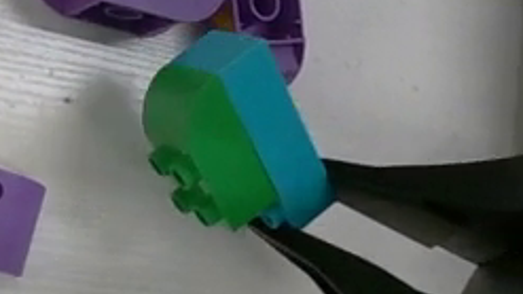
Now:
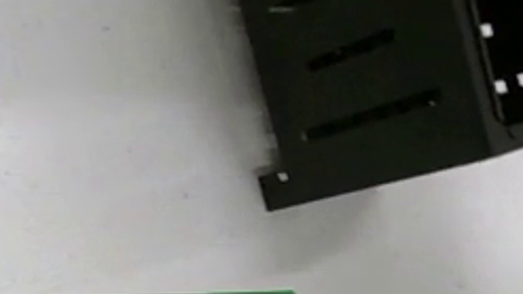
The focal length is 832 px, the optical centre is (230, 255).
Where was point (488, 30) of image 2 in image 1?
out of view
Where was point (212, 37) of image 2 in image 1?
[509, 124]
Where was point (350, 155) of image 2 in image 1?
out of view
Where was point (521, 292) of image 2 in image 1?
out of view
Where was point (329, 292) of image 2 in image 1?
out of view
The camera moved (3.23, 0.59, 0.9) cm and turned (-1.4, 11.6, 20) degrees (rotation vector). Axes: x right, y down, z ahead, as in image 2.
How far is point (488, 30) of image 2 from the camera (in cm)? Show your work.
Match in image 1: out of view, so can't triangulate
Estimated depth ≈ 43.0 cm
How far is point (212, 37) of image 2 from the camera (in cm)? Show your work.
Match in image 1: (509, 124)
Lens distortion: small
Without the rotation = (509, 124) rotated by (1.4, -11.6, -20) degrees = (274, 53)
Disparity in x = 274 - 212 = 62 px
Pixels from centre = 274 - 230 = 44 px
Depth = (focal length * move right - pixels from centre * move ahead) / disparity = (832 * 3.23 - 44 * 0.9) / 62 = (2687.36 - 39.6) / 62 = 2647.76 / 62 = 42.7 cm
